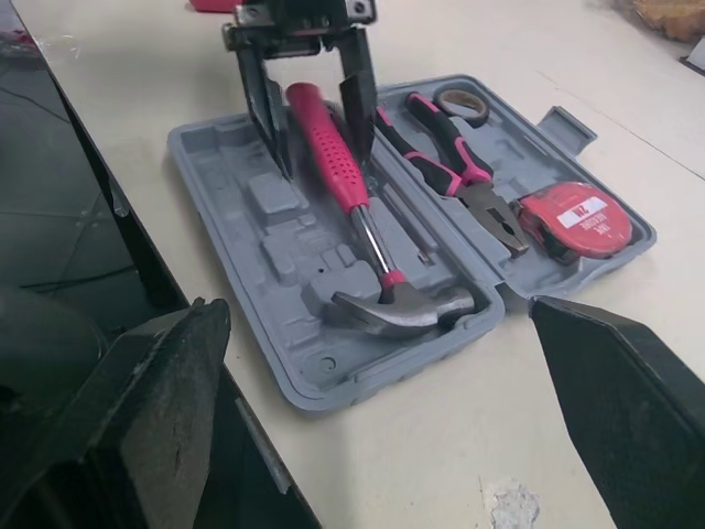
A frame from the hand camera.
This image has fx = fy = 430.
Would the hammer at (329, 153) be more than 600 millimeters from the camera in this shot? No
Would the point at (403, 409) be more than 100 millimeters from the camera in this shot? Yes
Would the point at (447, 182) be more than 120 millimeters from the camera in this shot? Yes
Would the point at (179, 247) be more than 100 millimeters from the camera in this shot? Yes
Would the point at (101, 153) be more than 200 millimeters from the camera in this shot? Yes
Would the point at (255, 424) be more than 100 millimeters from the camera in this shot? Yes
